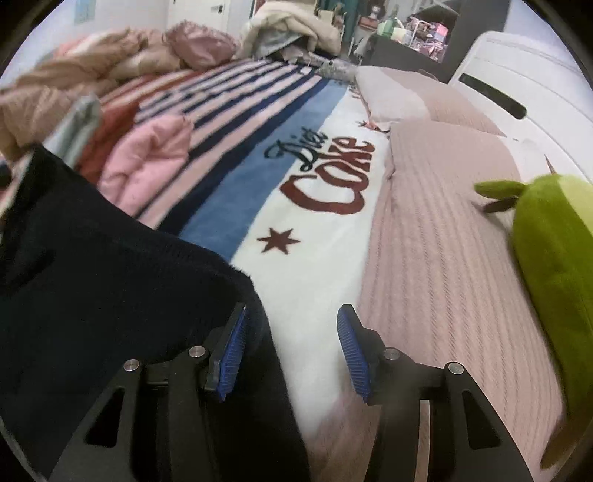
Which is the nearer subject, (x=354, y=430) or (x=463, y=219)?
(x=354, y=430)

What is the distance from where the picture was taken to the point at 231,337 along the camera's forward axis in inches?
3.42

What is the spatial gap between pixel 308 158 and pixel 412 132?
8.28 inches

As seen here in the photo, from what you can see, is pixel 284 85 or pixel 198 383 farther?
pixel 284 85

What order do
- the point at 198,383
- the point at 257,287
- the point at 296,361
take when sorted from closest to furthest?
1. the point at 198,383
2. the point at 296,361
3. the point at 257,287

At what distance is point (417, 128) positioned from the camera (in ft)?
1.099

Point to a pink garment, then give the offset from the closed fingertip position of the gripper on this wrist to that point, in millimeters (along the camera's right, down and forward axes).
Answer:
[148,163], offset (-188, -152, 109)

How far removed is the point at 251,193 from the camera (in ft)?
0.872

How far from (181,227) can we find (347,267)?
0.181 metres

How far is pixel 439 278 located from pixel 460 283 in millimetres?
21

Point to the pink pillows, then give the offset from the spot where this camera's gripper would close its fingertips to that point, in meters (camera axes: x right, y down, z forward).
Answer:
(444, 222), offset (0.148, -0.066, 0.056)

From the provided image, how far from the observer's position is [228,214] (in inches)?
9.60

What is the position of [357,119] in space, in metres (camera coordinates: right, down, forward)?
(0.157, -0.314, 0.459)

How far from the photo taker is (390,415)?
48mm

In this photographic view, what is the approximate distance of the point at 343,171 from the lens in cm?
31.6

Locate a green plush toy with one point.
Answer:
[556, 253]

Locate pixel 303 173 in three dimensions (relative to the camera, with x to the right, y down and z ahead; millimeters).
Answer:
(17, -108, 301)

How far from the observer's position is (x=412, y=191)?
0.231 meters

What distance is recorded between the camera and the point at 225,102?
1.409 ft

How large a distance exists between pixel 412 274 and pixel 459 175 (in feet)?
0.580
